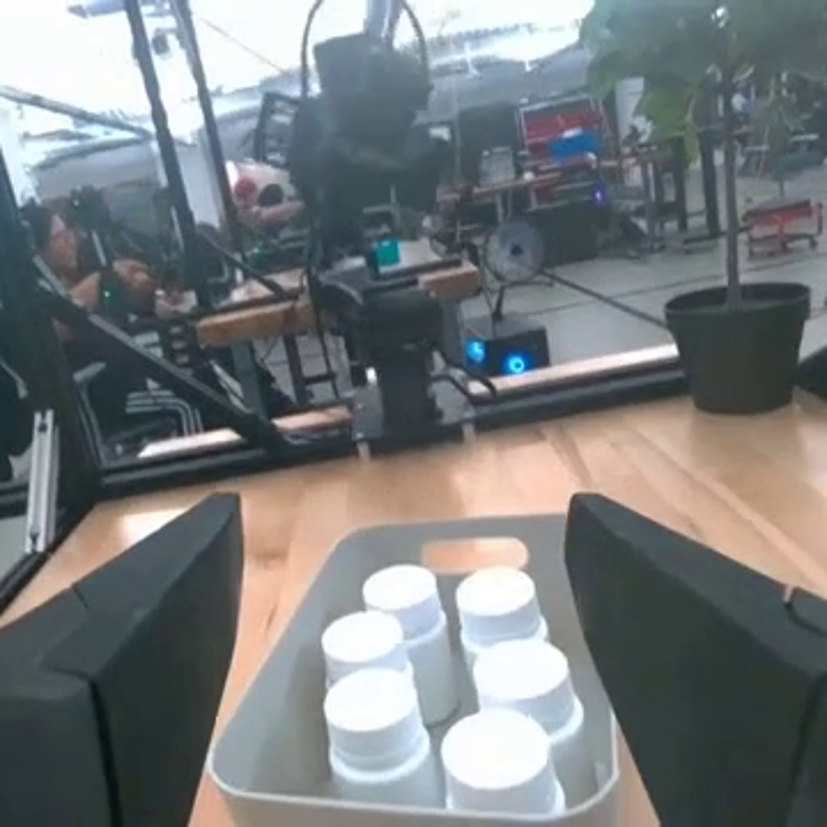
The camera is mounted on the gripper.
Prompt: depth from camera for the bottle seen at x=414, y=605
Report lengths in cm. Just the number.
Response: 35

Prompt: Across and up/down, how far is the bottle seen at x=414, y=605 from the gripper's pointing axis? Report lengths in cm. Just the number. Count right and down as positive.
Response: 2, 15

